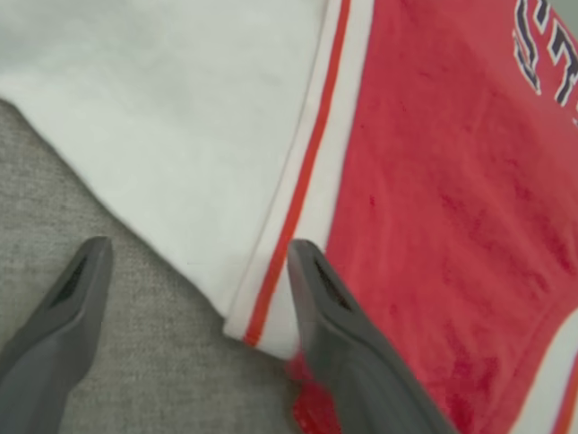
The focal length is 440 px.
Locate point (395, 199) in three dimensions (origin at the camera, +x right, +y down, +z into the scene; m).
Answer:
(0.031, -0.005, 0.140)

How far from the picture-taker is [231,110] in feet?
0.40

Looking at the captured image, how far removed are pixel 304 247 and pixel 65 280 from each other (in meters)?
0.05

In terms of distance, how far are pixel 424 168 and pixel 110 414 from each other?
0.11 meters

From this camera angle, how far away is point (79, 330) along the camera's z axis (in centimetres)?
7.3

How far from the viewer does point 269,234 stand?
0.12m

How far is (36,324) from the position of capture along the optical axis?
0.07 meters

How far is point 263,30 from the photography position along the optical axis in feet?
0.42

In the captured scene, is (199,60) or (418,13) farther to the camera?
(418,13)

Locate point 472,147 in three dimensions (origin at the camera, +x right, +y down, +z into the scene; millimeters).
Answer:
(55, -21, 151)

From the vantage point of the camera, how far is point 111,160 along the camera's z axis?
0.330 ft

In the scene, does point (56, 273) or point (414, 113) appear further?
point (414, 113)

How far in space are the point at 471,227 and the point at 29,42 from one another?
131 millimetres

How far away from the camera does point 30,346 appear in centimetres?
6.5

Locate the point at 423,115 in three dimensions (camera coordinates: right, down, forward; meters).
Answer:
(0.041, -0.032, 0.150)

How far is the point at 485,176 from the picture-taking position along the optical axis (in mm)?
150

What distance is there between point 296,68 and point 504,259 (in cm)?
8.2

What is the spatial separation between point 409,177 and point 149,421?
0.10 metres

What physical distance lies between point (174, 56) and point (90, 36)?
0.070 feet

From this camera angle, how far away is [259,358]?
0.358 ft

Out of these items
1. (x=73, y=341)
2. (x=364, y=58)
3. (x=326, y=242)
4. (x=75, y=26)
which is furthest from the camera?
(x=364, y=58)

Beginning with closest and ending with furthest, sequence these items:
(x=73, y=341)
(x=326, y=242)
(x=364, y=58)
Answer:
1. (x=73, y=341)
2. (x=326, y=242)
3. (x=364, y=58)

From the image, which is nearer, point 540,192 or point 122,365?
point 122,365
